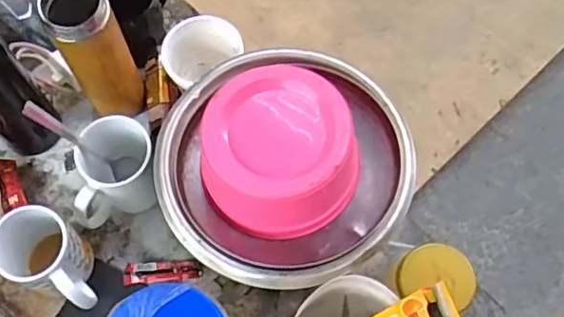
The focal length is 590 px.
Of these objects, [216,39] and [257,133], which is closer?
[257,133]

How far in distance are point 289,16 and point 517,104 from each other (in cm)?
66.5

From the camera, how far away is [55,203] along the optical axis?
2.315ft

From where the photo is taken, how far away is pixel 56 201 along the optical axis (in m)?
0.707

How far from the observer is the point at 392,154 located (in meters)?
0.603

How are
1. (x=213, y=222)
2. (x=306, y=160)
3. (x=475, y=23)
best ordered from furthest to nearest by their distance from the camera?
(x=475, y=23), (x=213, y=222), (x=306, y=160)

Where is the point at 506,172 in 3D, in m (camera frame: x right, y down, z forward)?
(0.572, 0.038, 1.539)

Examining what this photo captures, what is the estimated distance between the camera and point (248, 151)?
0.550m

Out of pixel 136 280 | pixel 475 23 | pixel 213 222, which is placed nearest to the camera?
pixel 213 222

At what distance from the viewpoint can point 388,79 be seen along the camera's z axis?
1.580m

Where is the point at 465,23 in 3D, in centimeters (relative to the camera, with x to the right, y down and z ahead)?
(50.0, -36.6, 167.0)

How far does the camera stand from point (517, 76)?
159.8 cm

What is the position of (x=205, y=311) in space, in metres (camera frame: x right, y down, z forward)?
(-0.070, 0.140, 0.527)

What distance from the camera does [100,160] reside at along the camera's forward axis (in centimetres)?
66.2

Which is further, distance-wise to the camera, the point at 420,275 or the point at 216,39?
the point at 216,39

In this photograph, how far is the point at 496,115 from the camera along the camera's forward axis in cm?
158.0

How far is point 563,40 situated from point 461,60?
284 mm

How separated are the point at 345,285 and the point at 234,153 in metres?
0.158

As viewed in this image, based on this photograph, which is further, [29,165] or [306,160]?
[29,165]

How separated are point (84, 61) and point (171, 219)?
7.69 inches

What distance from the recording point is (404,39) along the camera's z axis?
1644mm

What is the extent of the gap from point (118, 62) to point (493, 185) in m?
1.145

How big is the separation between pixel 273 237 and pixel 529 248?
108.6 centimetres
